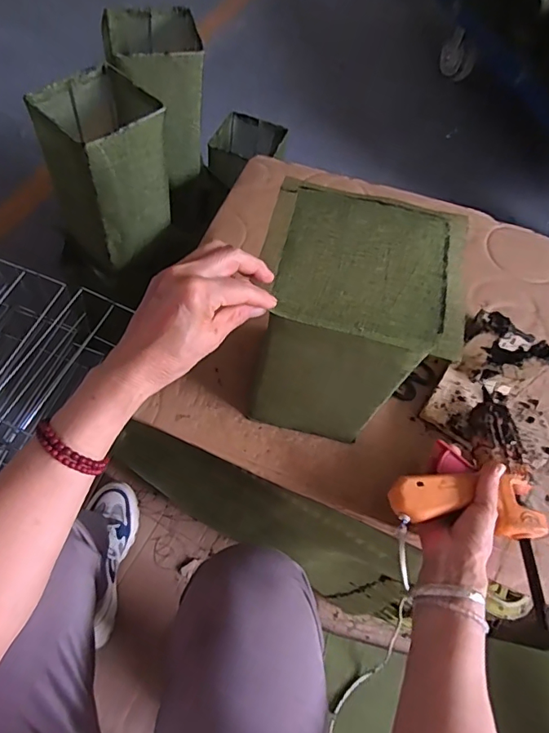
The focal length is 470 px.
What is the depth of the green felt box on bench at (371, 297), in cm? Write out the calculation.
Edges: (351, 193), (351, 442)
Real size: about 26.8 cm
Apparent size = 442 - 193 = 249 px
Depth = focal length * real size / apparent size = 470 * 26.8 / 249 = 50.6 cm
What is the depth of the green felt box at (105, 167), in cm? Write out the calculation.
Edges: (80, 72), (139, 254)
Real size: about 30.0 cm
Apparent size = sqrt((139 - 80)^2 + (254 - 72)^2) = 191 px
Depth = focal length * real size / apparent size = 470 * 30.0 / 191 = 73.8 cm
